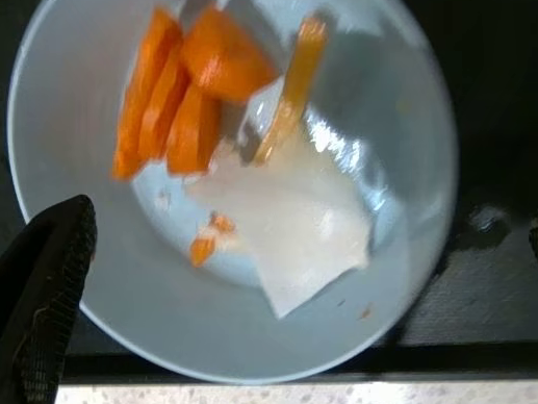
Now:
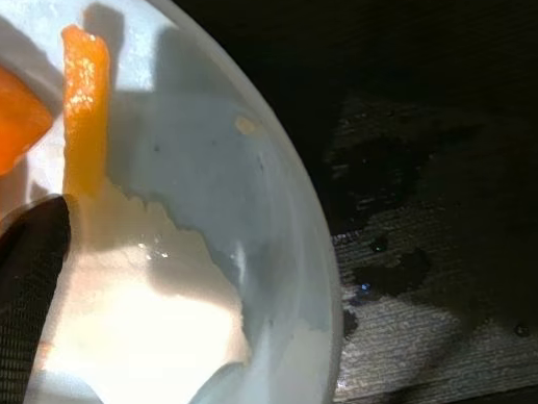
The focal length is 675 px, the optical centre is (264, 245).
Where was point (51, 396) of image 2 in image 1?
[215, 275]
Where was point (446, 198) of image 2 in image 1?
[528, 184]
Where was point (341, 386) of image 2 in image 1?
[423, 316]
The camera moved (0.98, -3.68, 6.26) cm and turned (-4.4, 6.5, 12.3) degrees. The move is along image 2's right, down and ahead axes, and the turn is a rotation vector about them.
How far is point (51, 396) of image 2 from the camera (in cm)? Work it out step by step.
Match in image 1: (215, 275)
Lens distortion: small
Corrected for the turn = (215, 275) rotated by (4.4, -6.5, -12.3) degrees = (140, 242)
Shift in y = 242 − 396 = -154 px
Pixels from centre = 242 − 245 = -3 px
Depth = (focal length × move down − pixels from centre × move ahead) / shift = (675 × (-3.68) − (-3) × 6.26) / (-154) = (-2484 − (-18.78)) / (-154) = -2465.22 / (-154) = 16.0 cm
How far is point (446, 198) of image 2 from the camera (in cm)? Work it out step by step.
Match in image 1: (528, 184)
Lens distortion: small
Corrected for the turn = (528, 184) rotated by (4.4, -6.5, -12.3) degrees = (423, 89)
Shift in y = 89 − 198 = -109 px
Pixels from centre = 89 − 245 = -156 px
Depth = (focal length × move down − pixels from centre × move ahead) / shift = (675 × (-3.68) − (-156) × 6.26) / (-109) = (-2484 − (-976.56)) / (-109) = -1507.44 / (-109) = 13.8 cm
